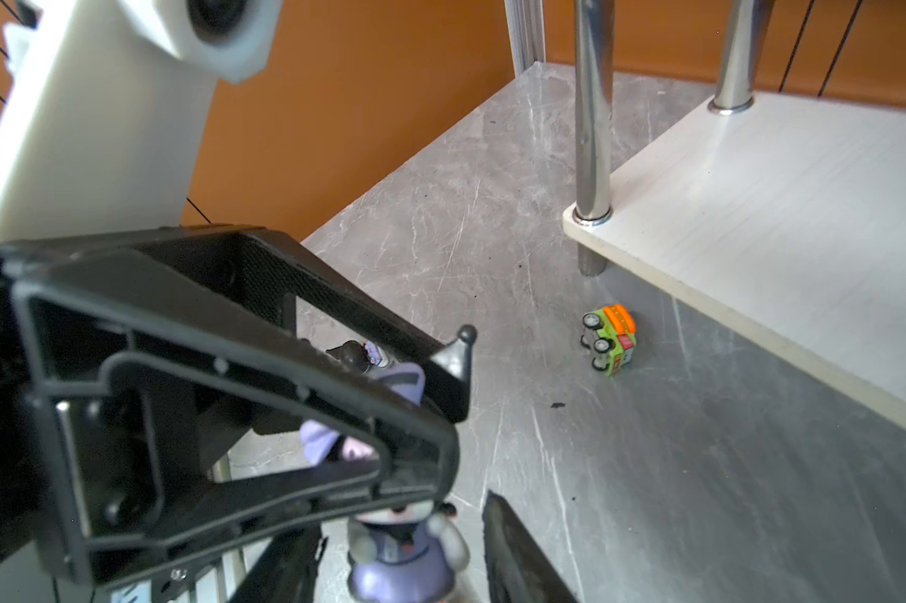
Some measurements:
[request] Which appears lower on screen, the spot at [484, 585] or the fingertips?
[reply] The spot at [484, 585].
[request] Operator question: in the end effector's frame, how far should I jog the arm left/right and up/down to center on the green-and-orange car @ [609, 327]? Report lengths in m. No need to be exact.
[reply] 0.17 metres right; 0.05 metres down.
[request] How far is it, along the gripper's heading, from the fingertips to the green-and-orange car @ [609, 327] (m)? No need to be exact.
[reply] About 0.19 metres.
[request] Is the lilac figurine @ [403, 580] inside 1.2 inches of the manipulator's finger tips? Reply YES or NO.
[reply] YES.
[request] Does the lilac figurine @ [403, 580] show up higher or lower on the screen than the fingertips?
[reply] Lower.
